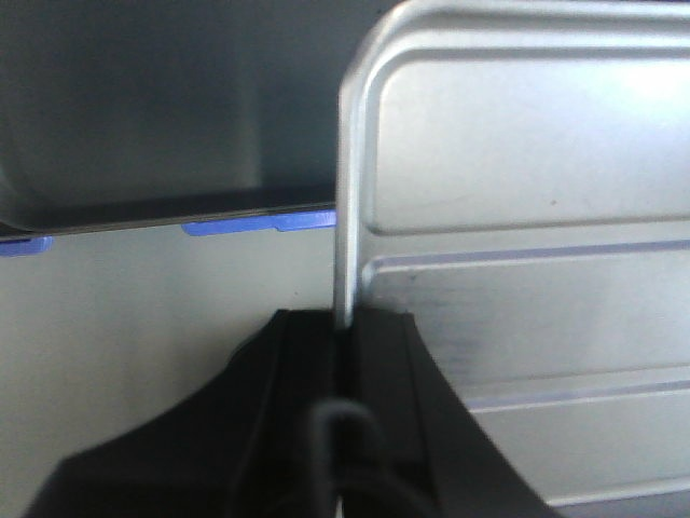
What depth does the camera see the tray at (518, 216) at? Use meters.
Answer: Around 0.133 m.
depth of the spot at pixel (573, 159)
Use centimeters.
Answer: Estimated at 12.9 cm.
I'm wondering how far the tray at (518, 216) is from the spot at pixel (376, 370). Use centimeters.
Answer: approx 6.6 cm
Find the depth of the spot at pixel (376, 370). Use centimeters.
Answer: 8.7 cm.
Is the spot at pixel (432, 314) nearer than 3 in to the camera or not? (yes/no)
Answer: no
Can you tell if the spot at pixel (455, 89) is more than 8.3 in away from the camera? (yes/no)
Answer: no
